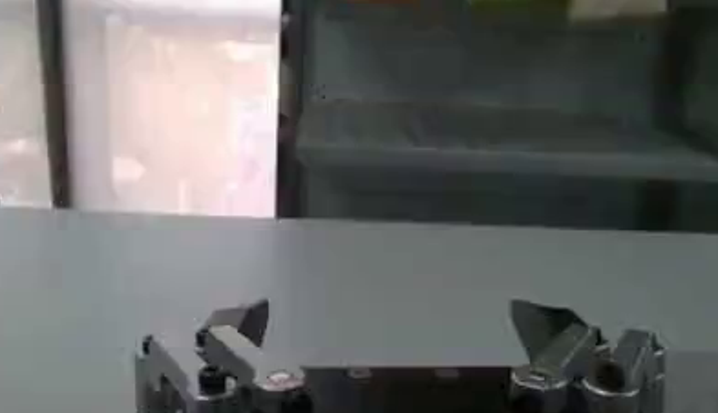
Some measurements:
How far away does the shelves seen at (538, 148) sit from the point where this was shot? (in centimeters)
The depth is 121.5 cm.
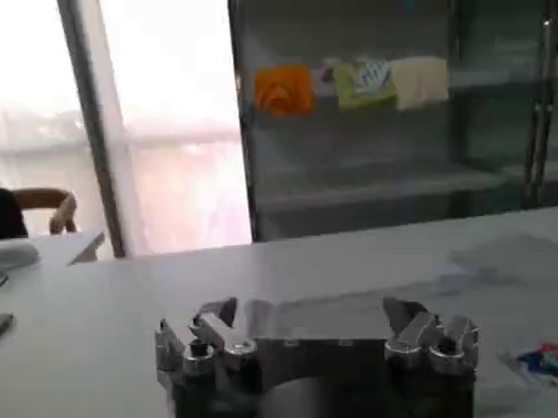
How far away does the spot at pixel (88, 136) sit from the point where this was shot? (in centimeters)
The depth is 176.7 cm.
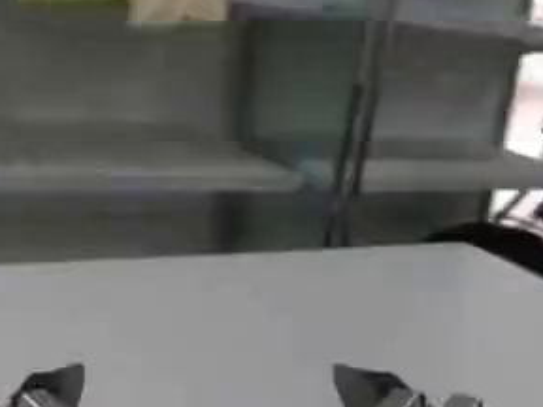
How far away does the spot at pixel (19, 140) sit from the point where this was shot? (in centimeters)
The depth is 120.4 cm.
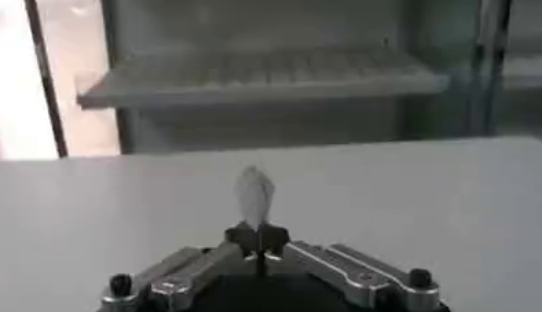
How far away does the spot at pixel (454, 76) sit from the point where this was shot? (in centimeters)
The depth is 109.5 cm.
